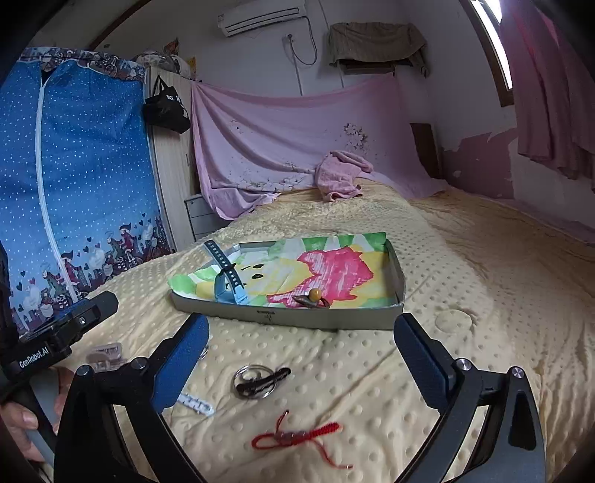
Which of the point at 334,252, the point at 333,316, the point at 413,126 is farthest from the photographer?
the point at 413,126

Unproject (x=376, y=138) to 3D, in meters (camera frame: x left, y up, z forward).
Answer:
(-0.571, 0.836, 1.479)

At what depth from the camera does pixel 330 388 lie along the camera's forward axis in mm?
175

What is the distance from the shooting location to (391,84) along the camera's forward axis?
52.80 inches

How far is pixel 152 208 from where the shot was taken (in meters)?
1.07

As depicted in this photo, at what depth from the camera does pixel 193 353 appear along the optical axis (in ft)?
0.29

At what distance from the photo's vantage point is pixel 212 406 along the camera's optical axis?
0.544 ft

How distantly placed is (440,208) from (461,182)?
0.58 m

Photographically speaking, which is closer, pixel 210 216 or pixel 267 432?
pixel 267 432

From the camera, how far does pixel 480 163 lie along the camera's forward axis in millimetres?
948

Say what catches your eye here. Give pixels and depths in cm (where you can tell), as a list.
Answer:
- red cord bracelet (298, 437)
- dark charm (259, 379): 19.6 cm
- brown bead tie (312, 297)

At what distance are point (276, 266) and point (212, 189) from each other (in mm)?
1192

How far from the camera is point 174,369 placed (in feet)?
0.23

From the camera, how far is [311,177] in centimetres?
137.2

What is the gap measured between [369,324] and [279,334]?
106 millimetres

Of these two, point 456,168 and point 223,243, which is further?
point 456,168

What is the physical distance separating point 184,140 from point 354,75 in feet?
4.65

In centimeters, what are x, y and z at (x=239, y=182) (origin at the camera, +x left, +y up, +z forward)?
(38.5, 44.0, 139.7)
